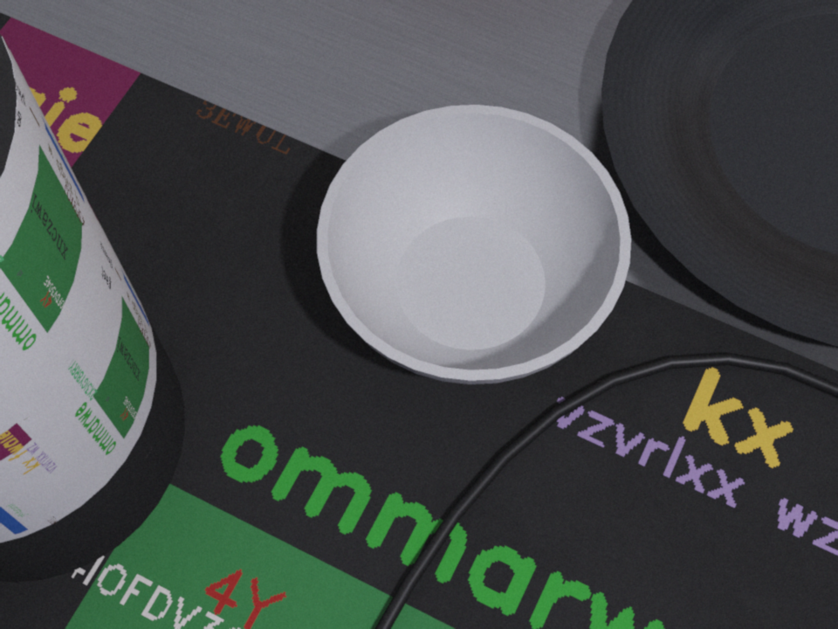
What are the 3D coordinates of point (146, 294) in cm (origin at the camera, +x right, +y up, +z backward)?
(-8.5, 0.6, -36.4)

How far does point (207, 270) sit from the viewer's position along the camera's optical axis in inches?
14.45

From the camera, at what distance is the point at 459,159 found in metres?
0.363

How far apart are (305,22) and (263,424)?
0.149 metres

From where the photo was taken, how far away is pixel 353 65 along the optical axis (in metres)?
0.402

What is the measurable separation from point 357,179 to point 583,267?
0.072m

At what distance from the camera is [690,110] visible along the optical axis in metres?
0.382

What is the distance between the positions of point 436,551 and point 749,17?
211mm

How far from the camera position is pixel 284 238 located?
1.219 ft

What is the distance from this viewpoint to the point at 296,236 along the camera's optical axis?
1.220 ft

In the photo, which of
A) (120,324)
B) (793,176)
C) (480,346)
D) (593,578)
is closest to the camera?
(120,324)

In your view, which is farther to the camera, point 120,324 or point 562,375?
point 562,375

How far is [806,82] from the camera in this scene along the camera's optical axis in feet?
1.280

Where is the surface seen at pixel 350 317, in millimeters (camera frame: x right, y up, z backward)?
(-19, -1, -323)

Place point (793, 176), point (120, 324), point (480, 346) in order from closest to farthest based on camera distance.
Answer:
point (120, 324), point (480, 346), point (793, 176)

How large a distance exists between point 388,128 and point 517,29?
8.5cm

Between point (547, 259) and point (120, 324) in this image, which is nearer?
point (120, 324)

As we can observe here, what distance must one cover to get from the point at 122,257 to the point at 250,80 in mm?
77

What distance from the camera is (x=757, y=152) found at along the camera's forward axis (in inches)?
14.91

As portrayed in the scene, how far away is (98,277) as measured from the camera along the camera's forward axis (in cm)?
25.5

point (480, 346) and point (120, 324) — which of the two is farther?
point (480, 346)

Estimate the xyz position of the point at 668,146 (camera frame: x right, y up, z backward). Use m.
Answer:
(0.079, 0.053, -0.372)

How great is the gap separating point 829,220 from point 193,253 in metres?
0.200
